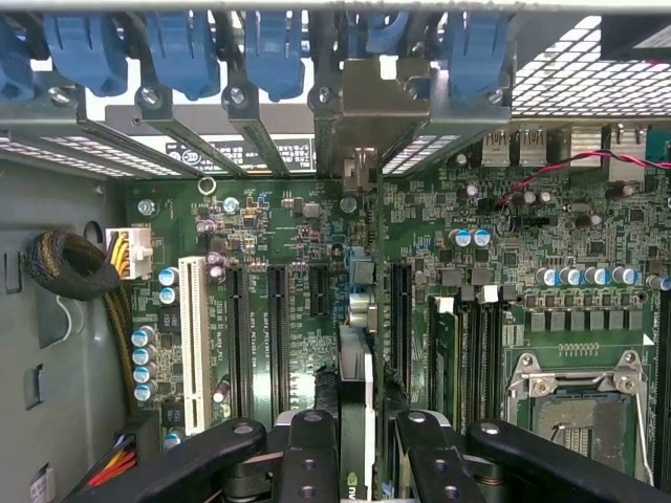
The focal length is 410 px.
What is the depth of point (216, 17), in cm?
8.4
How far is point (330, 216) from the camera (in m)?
0.207
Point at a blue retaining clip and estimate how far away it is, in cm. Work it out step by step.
Position in the image: (273, 51)
Opposite edges: (245, 56), (301, 54)
Apparent span = sqrt((301 - 245)**2 + (56 - 54)**2) = 56 px
Actual span ~ 1.2 cm
Depth = focal length * actual span / apparent span = 410 * 1.2 / 56 = 8.8 cm
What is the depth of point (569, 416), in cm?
21.6
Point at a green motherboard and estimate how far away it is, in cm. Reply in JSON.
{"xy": [502, 241], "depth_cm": 21.0}
